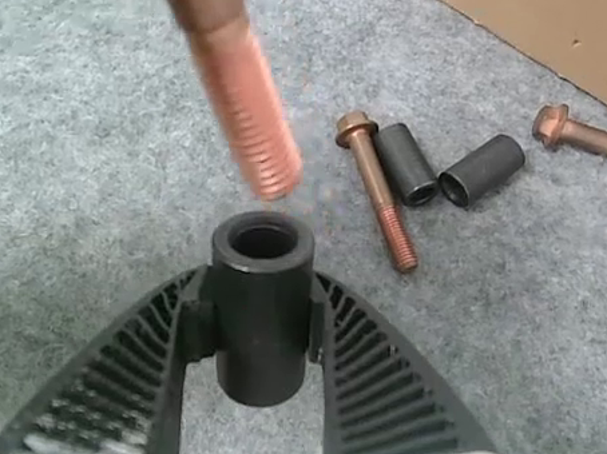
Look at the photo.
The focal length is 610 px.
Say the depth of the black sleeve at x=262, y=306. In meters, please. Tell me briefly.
The black sleeve at x=262, y=306 sits 0.11 m from the camera.
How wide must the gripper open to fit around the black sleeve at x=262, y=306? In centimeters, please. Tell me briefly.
Edge to edge, the black sleeve at x=262, y=306 spans 2 cm.
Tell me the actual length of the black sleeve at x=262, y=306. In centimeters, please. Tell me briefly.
The maximum extent of the black sleeve at x=262, y=306 is roughly 4 cm.
